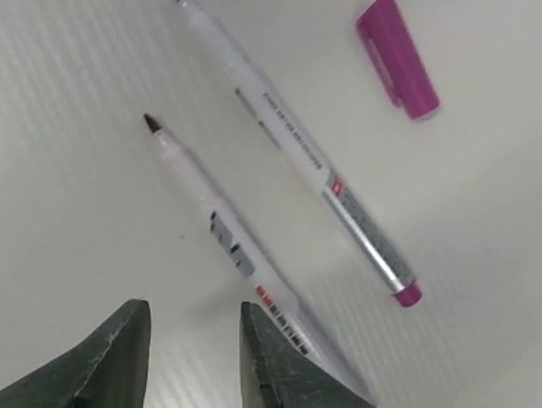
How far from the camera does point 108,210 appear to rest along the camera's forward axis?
0.189 m

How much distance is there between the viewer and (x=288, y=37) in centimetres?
20.0

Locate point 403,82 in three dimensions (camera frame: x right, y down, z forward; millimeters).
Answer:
(44, -40, 202)

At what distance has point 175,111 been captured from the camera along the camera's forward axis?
0.193 metres

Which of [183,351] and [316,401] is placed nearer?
[316,401]

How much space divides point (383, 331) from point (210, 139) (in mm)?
93

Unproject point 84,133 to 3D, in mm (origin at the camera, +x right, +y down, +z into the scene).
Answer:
(-61, -23, 187)

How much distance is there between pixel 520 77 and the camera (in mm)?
218

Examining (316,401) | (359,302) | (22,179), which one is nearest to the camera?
(316,401)

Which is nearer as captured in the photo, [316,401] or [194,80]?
[316,401]

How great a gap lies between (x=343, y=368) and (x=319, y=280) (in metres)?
0.033

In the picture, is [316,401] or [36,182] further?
[36,182]

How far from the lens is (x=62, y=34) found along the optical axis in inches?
7.27

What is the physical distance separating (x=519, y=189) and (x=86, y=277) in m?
0.158

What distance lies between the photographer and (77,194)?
0.613 feet

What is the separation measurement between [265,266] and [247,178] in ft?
0.101

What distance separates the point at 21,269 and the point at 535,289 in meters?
0.186

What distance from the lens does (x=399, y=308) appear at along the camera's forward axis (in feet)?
0.697

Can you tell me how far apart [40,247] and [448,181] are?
14.4 centimetres

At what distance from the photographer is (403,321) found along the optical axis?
213 millimetres

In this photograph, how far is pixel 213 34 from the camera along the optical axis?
0.193 meters

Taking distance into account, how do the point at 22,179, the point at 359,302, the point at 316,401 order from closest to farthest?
the point at 316,401 < the point at 22,179 < the point at 359,302

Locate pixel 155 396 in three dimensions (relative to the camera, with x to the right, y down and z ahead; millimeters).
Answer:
(-40, 67, 194)
